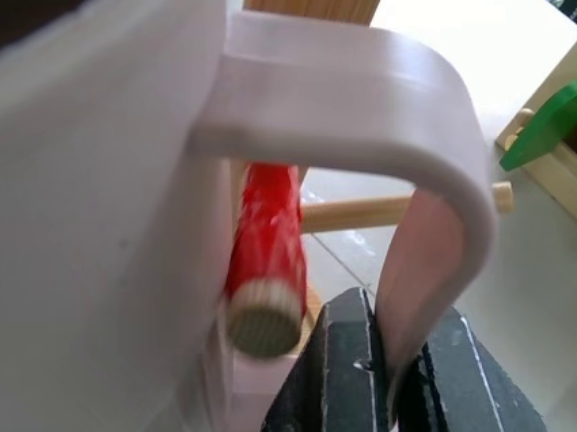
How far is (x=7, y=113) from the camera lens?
0.04 m

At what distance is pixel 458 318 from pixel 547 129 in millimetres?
287

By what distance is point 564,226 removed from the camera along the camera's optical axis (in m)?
0.38

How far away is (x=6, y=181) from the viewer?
0.150 ft

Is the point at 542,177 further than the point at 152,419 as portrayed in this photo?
Yes

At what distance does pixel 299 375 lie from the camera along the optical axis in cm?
7.1

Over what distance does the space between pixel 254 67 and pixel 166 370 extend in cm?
4.2

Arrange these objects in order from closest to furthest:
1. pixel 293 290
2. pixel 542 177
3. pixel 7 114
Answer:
pixel 7 114 < pixel 293 290 < pixel 542 177

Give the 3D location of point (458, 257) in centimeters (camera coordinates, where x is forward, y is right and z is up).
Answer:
(6.0, 1.9, -0.5)

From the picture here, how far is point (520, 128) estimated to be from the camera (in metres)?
0.35

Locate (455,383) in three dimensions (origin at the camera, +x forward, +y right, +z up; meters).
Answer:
(0.065, 0.021, -0.021)

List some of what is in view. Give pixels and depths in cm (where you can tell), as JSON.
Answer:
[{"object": "thin handle", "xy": [420, 165], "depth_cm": 5.5}, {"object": "peg", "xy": [402, 207]}]

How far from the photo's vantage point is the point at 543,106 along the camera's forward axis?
0.31m

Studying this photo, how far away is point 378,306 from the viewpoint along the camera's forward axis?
8.1 cm

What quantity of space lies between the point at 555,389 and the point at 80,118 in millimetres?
337

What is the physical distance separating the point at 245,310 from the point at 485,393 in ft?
0.10

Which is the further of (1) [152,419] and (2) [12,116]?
(1) [152,419]

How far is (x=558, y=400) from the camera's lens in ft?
1.00
